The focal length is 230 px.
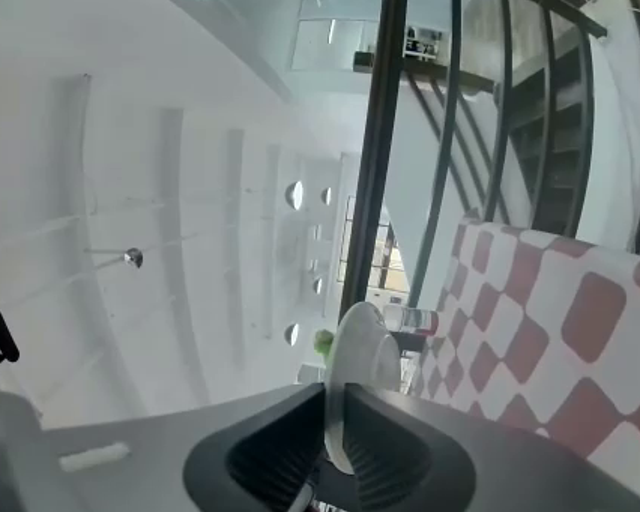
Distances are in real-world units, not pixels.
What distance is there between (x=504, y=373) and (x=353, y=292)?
50.8cm

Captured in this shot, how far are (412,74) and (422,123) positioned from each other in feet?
1.64

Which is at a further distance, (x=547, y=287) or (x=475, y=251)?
(x=475, y=251)

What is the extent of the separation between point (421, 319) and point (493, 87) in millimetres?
2333

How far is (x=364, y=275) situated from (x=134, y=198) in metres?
3.10

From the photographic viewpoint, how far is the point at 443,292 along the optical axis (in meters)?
0.59

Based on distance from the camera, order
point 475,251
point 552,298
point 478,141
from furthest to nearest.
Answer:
point 478,141 → point 475,251 → point 552,298

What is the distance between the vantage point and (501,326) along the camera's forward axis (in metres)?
0.30

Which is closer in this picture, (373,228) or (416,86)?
(373,228)

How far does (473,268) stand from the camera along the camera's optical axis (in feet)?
1.44

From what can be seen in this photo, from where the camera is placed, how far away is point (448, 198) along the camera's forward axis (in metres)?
1.86

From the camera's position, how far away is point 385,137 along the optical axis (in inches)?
24.30

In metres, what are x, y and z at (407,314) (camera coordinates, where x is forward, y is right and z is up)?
(0.522, 0.215, -0.142)

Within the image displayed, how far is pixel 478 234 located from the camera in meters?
0.44

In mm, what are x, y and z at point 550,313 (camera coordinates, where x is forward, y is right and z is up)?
(202, 290, -66)

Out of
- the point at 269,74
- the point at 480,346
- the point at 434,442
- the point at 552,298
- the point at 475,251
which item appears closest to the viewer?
the point at 434,442

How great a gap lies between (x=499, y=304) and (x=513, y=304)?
0.04 metres

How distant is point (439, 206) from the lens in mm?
642

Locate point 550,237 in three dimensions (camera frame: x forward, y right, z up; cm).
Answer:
(22.9, 31.5, 3.3)

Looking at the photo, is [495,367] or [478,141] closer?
[495,367]

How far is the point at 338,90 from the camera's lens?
2781 millimetres

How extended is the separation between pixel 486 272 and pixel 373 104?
21.47 inches

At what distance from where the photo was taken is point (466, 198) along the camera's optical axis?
181.0 cm
